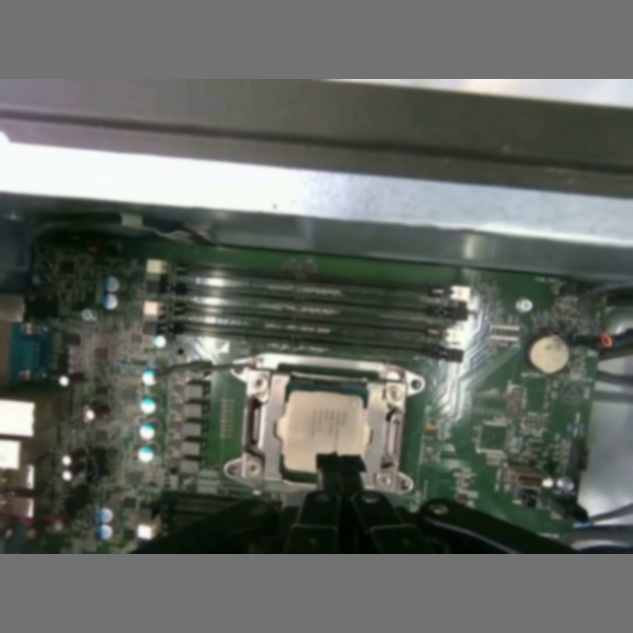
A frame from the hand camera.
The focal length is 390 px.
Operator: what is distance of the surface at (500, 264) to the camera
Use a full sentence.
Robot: The depth of the surface at (500, 264) is 192 millimeters.
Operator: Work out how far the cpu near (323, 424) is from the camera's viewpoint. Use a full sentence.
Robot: Seen from the camera, the cpu near (323, 424) lies at a depth of 205 millimeters.
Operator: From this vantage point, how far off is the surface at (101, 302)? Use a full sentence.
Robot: The surface at (101, 302) lies at roughly 210 millimeters from the camera.
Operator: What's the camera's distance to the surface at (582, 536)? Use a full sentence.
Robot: In camera coordinates, the surface at (582, 536) has a depth of 193 millimeters.
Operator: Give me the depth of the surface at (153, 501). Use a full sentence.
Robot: The camera's distance to the surface at (153, 501) comes out to 217 millimeters.
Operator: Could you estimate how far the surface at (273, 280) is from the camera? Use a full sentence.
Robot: The range from the camera to the surface at (273, 280) is 206 millimeters.
